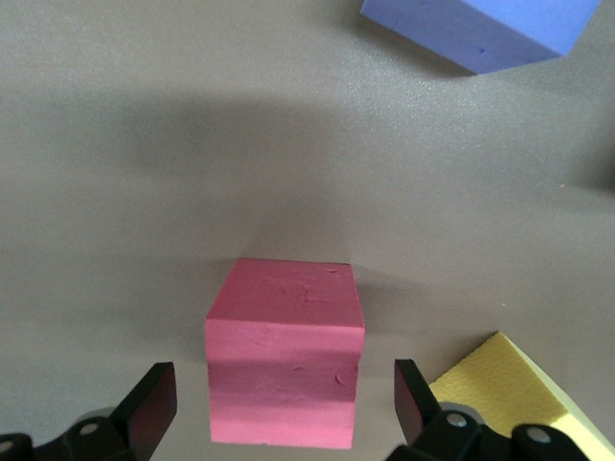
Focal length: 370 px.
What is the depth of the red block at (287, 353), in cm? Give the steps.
True size ≈ 5.9 cm
Opposite edges: (205, 349), (361, 357)
Apparent size = sqrt((361 - 205)^2 + (357 - 349)^2) = 156 px
Depth = focal length * true size / apparent size = 370 * 5.9 / 156 = 14.0 cm
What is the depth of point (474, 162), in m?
0.174
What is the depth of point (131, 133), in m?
0.173
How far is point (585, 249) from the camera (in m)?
0.187
